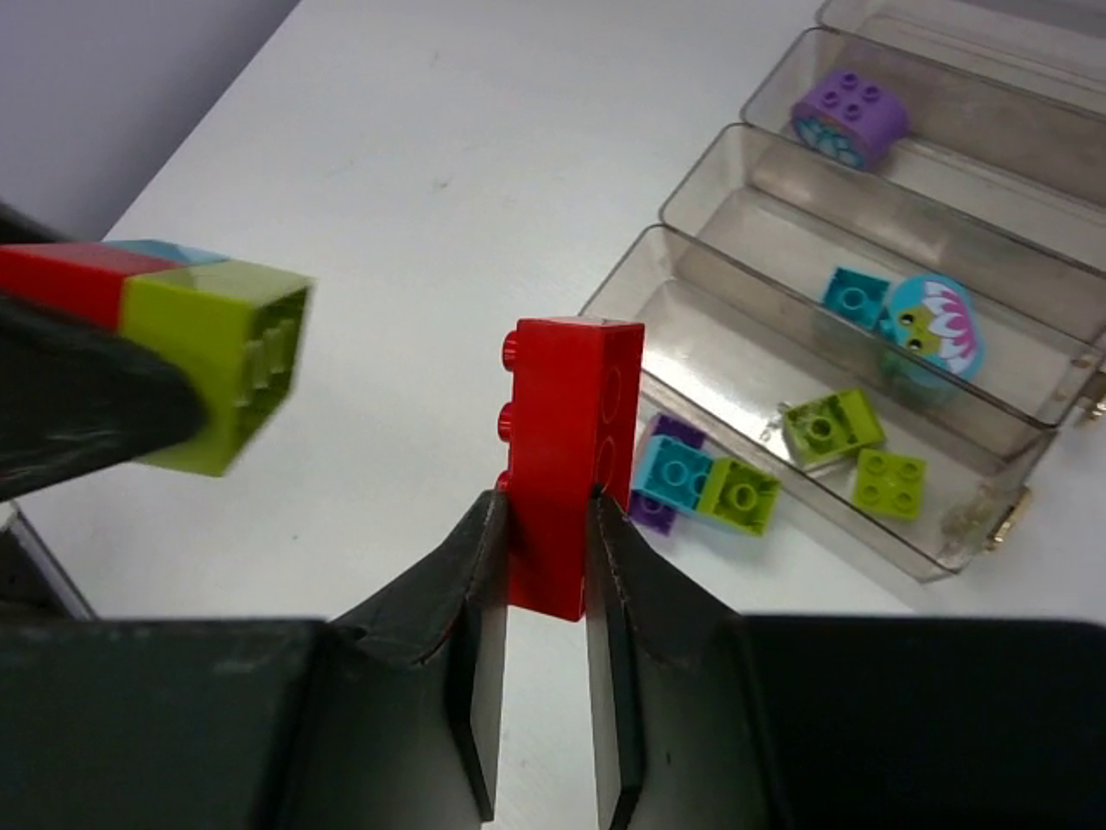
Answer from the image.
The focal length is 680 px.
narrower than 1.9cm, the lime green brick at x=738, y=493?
no
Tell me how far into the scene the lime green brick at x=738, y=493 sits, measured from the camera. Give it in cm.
about 36.1cm
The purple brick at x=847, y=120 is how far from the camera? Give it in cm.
about 40.3cm
